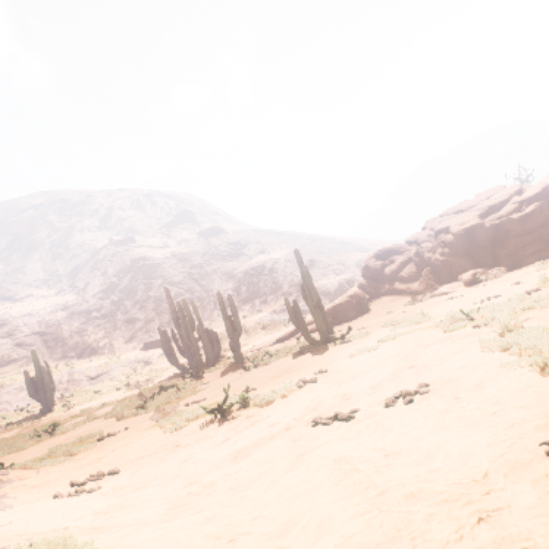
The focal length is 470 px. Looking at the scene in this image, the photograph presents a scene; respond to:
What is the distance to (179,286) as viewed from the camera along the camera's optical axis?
213 feet

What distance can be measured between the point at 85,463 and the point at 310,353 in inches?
357

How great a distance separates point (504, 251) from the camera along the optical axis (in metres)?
24.4

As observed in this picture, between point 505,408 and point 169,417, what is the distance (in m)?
9.02

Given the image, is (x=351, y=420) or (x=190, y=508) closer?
(x=190, y=508)

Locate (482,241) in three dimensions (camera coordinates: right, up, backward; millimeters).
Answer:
(11025, 1660, -24529)

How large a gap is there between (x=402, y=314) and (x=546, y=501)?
16.4 meters

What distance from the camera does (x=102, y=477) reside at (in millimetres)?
7560

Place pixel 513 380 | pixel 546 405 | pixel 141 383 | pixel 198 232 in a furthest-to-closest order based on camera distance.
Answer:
1. pixel 198 232
2. pixel 141 383
3. pixel 513 380
4. pixel 546 405

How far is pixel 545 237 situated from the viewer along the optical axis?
24.5 meters

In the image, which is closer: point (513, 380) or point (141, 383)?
point (513, 380)

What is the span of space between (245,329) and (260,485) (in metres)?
38.8

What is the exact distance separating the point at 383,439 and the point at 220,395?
29.3 feet

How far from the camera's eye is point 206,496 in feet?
16.4

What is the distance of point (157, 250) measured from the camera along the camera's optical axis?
76.2 m

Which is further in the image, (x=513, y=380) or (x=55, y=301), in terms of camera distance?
(x=55, y=301)

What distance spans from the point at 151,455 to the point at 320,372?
4.60m

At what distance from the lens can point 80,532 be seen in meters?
4.51

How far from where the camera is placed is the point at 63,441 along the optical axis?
1504 centimetres

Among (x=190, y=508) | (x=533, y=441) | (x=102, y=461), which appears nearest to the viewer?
(x=533, y=441)

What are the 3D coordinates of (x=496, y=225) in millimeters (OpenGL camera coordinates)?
(12129, 2583, -25230)

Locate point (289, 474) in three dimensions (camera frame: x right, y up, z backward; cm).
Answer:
(17, -213, -481)

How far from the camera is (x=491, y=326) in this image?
9.72 metres
